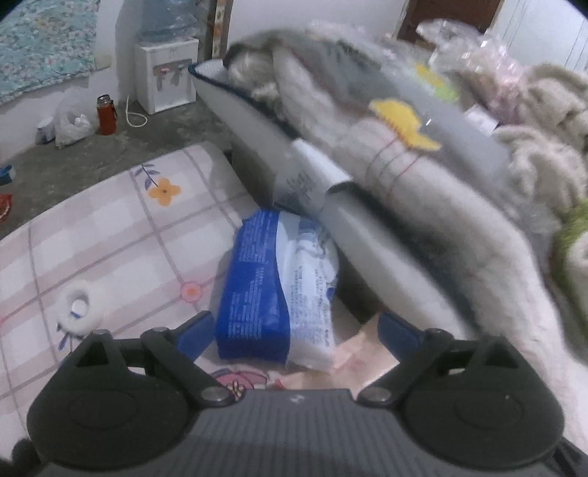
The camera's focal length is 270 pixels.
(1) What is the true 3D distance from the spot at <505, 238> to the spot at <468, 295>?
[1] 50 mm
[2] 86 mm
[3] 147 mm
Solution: [1] 50 mm
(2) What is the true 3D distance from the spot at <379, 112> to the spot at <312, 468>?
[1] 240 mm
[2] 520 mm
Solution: [1] 240 mm
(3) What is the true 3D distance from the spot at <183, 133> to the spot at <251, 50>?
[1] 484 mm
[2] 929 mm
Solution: [2] 929 mm
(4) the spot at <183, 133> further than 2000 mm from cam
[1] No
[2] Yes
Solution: [1] No
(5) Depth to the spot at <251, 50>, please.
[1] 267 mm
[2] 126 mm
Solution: [1] 267 mm
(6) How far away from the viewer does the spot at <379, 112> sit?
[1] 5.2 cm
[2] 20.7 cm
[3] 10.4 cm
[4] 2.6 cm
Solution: [2] 20.7 cm
